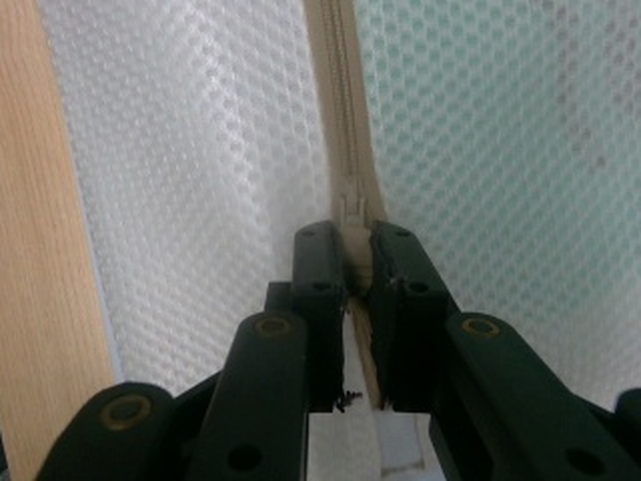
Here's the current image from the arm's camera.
Question: Find the netting. Give the pixel, then the depth in inches.
Answer: (567, 163), 5.3 inches

Question: Locate the slider with one point.
Answer: (355, 211)

